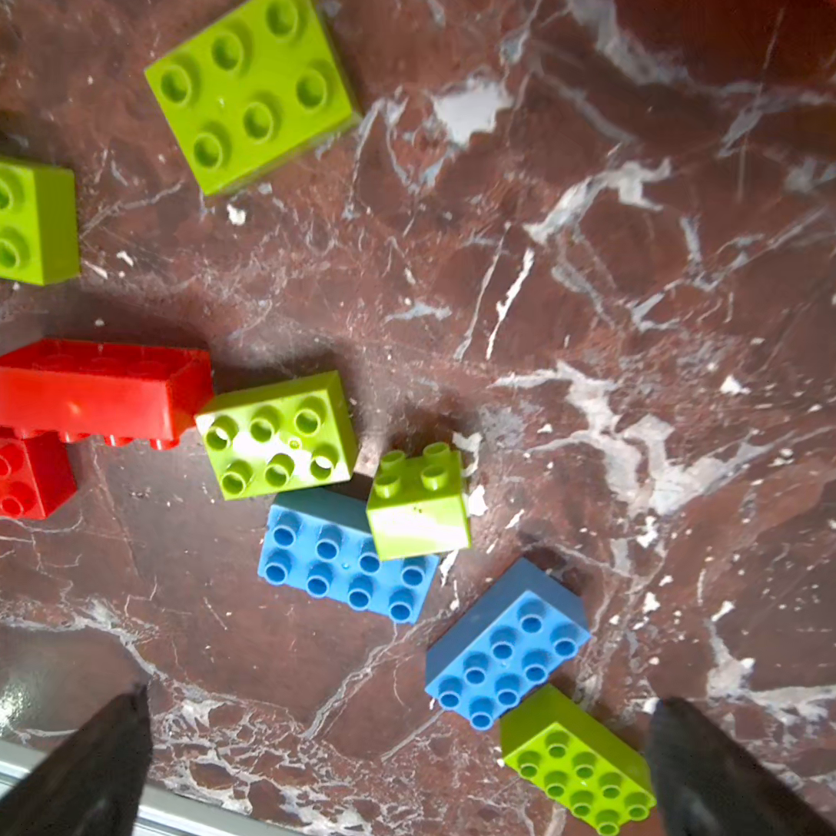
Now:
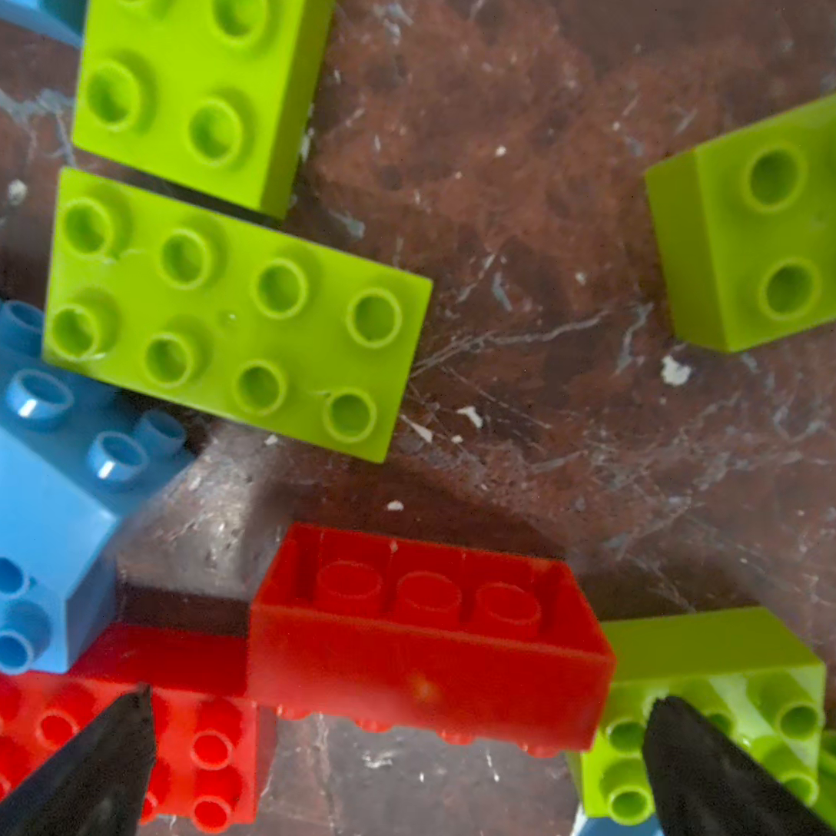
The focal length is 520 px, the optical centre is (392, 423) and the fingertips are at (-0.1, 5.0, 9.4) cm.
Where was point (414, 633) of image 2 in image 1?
[56, 375]
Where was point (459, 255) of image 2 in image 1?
[86, 152]
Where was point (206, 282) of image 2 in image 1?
out of view
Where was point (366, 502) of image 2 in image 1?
[81, 321]
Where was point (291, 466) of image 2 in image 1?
[32, 302]
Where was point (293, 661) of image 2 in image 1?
[3, 398]
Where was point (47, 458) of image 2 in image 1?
out of view
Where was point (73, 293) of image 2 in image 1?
out of view
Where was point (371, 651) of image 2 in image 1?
[40, 388]
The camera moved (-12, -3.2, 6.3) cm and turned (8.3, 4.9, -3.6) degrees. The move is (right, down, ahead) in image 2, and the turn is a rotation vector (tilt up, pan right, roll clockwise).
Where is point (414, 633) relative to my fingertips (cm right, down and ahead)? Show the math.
Same point in image 1: (56, 375)
Lens distortion: small
Without the rotation = (56, 375) rotated by (-8.3, -4.9, 3.6) degrees = (-7, 426)
Disparity in x = -7 − 414 = -421 px
Pixels from centre = -7 − 392 = -399 px
Depth = (focal length × move right − pixels from centre × move ahead) / disparity = (520 × (-12) − (-399) × 6.3) / (-421) = (-6240 − (-2513.7)) / (-421) = -3726.3 / (-421) = 8.9 cm
Right of the camera ≈ 0.4 cm
Down from the camera ≈ 3.4 cm
From the fingertips = (right, down, depth) − fingertips = (0.4, 3.4, 8.9) − (-0.1, 5.0, 9.4) = (0.5, -1.6, -0.5) cm
If I closed now, would that point be between the fingertips? maybe
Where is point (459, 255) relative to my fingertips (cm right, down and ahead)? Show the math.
Same point in image 1: (86, 152)
Lens distortion: small
Without the rotation = (86, 152) rotated by (-8.3, -4.9, 3.6) degrees = (61, 211)
Disparity in x = 61 − 459 = -398 px
Pixels from centre = 61 − 392 = -331 px
Depth = (focal length × move right − pixels from centre × move ahead) / disparity = (520 × (-12) − (-331) × 6.3) / (-398) = (-6240 − (-2085.3)) / (-398) = -4154.7 / (-398) = 10.4 cm
Right of the camera ≈ 1.3 cm
Down from the camera ≈ -3.1 cm
From the fingertips = (right, down, depth) − fingertips = (1.3, -3.1, 10.4) − (-0.1, 5.0, 9.4) = (1.4, -8.1, 1.0) cm
If I closed now, would that point be between the fingertips? no
